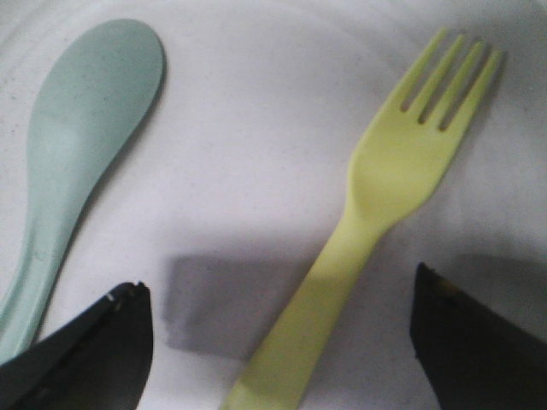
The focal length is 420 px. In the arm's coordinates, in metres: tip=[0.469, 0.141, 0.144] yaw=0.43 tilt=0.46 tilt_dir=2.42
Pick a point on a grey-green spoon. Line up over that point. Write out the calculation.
Grey-green spoon: at (97, 93)
Spot straight below the gripper: (287, 304)
Offset right in the picture ≈ -0.053 m
Offset up in the picture ≈ 0.064 m
Picture right, in the arm's axes = (cos(yaw), sin(yaw)) = (cos(0.43), sin(0.43)) = (0.909, 0.417)
Picture up, in the arm's axes = (-sin(yaw), cos(yaw)) = (-0.417, 0.909)
Move = offset right * picture right + offset up * picture up = -0.053 * (0.909, 0.417) + 0.064 * (-0.417, 0.909) = (-0.075, 0.036) m
New position = tip + move = (0.469, 0.141) + (-0.075, 0.036) = (0.394, 0.177) m
Length of the move = sqrt((-0.075)^2 + 0.036^2) = 0.083 m
Lined up before the move (within 0.02 m)? 0.083 >= 0.02, so no
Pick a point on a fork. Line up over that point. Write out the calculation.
Fork: at (402, 157)
Spot straight below the gripper: (287, 304)
Offset right in the picture ≈ 0.034 m
Offset up in the picture ≈ 0.041 m
Picture right, in the arm's axes = (cos(yaw), sin(yaw)) = (cos(0.43), sin(0.43)) = (0.909, 0.417)
Picture up, in the arm's axes = (-sin(yaw), cos(yaw)) = (-0.417, 0.909)
Move = offset right * picture right + offset up * picture up = 0.034 * (0.909, 0.417) + 0.041 * (-0.417, 0.909) = (0.014, 0.051) m
New position = tip + move = (0.469, 0.141) + (0.014, 0.051) = (0.483, 0.192) m
Length of the move = sqrt(0.014^2 + 0.051^2) = 0.053 m
Lined up before the move (within 0.02 m)? 0.053 >= 0.02, so no
